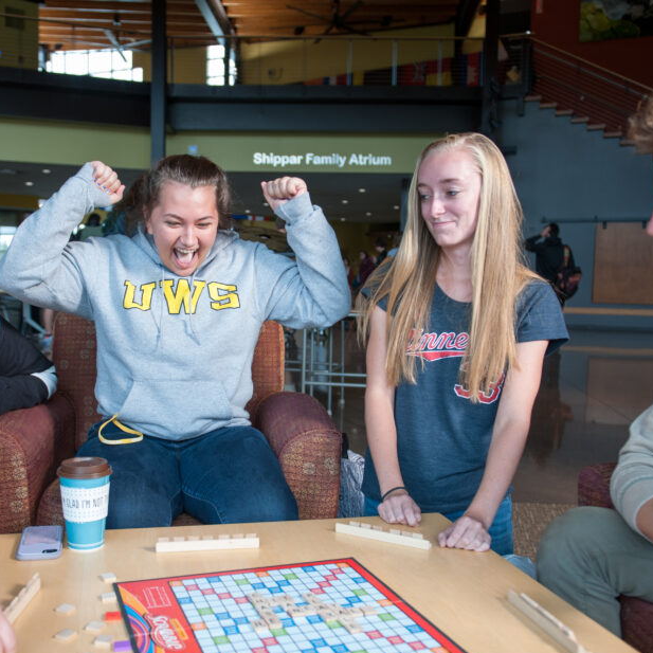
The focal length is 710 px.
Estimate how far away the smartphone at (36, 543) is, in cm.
125.8
